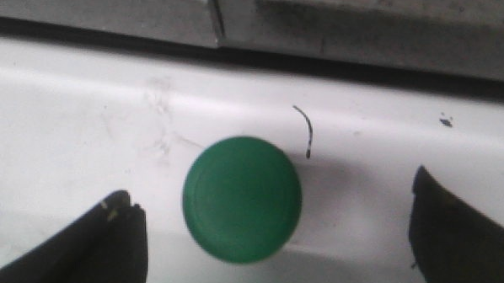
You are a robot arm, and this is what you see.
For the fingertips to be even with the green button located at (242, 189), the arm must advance 1.6 centimetres.
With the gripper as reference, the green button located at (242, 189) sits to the left.
